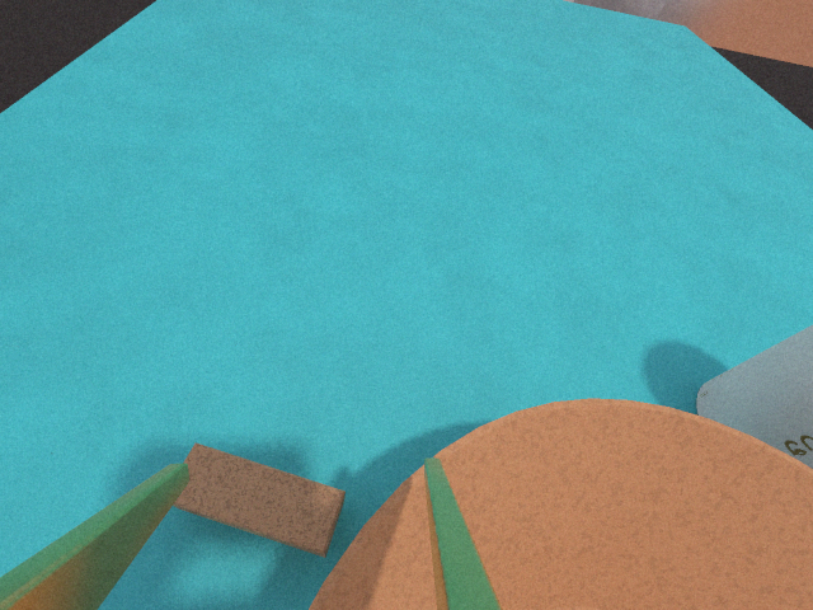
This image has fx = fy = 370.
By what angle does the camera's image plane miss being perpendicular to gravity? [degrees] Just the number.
38

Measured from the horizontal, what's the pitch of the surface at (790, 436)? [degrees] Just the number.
90

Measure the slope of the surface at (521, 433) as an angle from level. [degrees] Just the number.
49

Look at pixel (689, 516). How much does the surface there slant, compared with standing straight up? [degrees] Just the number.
44

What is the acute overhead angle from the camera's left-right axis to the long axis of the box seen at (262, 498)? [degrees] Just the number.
15

